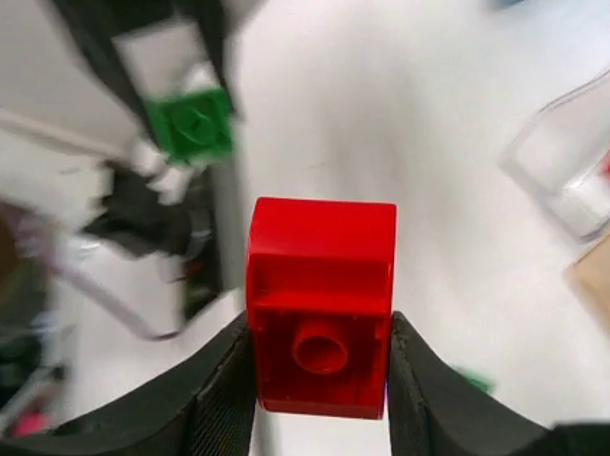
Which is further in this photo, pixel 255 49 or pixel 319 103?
pixel 255 49

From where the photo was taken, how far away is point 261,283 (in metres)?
0.131

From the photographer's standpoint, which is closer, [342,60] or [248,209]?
[342,60]

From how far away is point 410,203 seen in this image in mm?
459

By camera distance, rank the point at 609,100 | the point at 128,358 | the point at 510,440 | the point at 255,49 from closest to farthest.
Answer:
the point at 510,440 → the point at 609,100 → the point at 255,49 → the point at 128,358

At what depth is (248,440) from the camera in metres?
0.130

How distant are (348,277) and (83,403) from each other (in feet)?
2.939

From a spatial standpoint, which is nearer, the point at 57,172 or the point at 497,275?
the point at 497,275

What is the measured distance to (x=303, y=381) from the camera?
0.140 metres

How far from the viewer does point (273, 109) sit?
675 mm

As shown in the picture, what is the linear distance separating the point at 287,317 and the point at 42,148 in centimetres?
53.2

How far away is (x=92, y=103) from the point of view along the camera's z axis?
3.073 feet

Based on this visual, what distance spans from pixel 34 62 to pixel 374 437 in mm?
738

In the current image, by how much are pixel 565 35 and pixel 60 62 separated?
28.61 inches

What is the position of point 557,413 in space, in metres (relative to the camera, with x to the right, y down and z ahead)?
(0.148, 0.109, 0.317)

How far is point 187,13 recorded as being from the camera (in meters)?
0.271

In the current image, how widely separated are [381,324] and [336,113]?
46.5cm

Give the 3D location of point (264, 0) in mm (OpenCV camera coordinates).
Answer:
(-52, -301, 773)

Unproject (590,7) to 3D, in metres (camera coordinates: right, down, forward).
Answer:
(0.193, -0.149, 0.377)

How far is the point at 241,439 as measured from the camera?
0.121m

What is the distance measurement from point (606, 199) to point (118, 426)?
33.1 cm

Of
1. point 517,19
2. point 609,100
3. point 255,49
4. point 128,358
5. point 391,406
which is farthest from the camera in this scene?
point 128,358

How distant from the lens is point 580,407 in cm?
30.8
